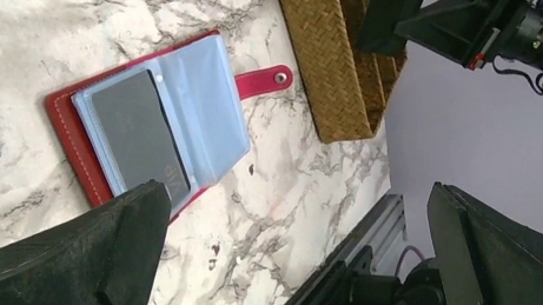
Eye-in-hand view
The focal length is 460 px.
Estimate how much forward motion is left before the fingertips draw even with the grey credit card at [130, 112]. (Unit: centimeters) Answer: Approx. 9.8 centimeters.
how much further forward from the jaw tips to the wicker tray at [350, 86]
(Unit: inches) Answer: That'd be 10.6 inches.
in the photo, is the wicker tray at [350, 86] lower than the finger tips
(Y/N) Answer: N.
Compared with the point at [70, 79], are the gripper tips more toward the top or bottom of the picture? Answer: The gripper tips are nearer the bottom of the picture than the point at [70, 79].
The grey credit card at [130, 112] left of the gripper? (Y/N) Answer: Y
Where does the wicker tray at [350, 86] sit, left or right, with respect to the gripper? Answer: Looks like right.
